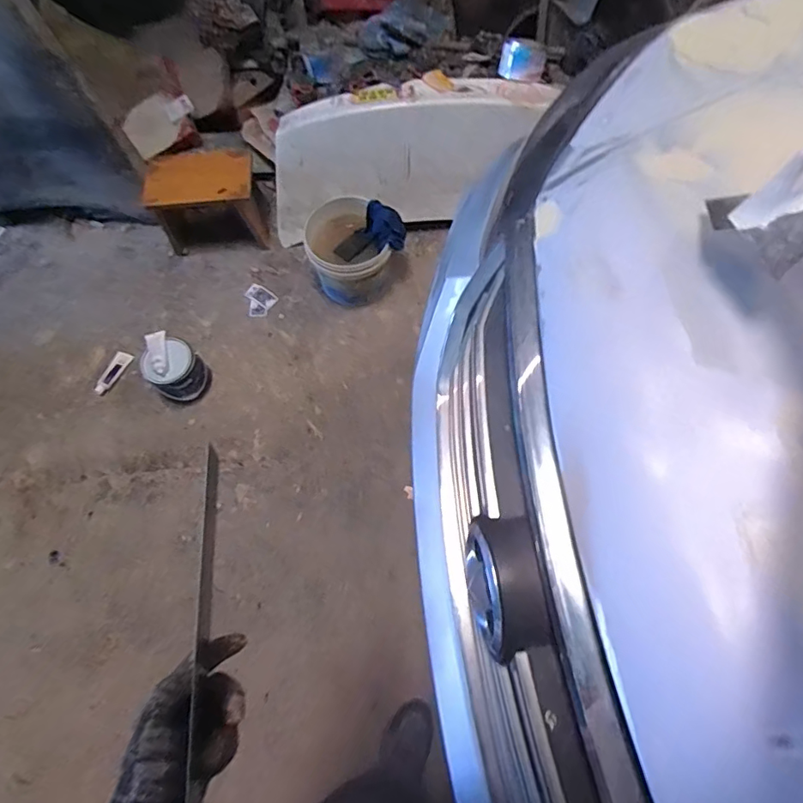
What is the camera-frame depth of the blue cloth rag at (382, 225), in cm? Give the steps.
Edges: (377, 200), (377, 251)
Real size across the line of sight ≈ 15.6 cm
Size in pixels = 251 - 200 = 51 px
Focal length ≈ 510 px
Depth = focal length · real size / size in pixels = 510 · 15.6 / 51 = 156.0 cm
